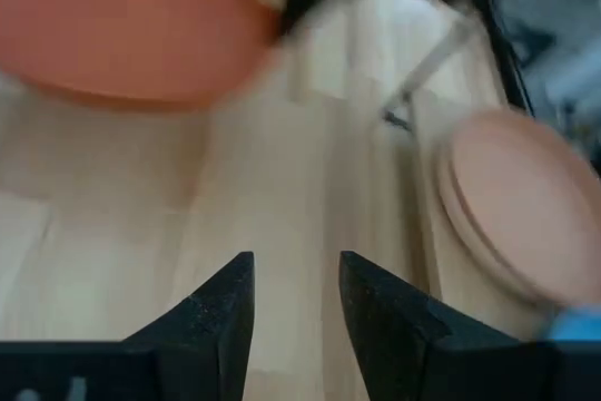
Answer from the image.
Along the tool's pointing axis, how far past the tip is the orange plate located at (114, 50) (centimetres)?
13.9 cm from the fingertips.
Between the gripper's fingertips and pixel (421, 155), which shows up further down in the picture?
The gripper's fingertips are further down in the picture.
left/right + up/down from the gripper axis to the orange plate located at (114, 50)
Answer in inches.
Move 4.1 in to the left and 2.5 in up.
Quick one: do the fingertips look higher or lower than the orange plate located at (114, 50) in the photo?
The fingertips are lower in the photo.
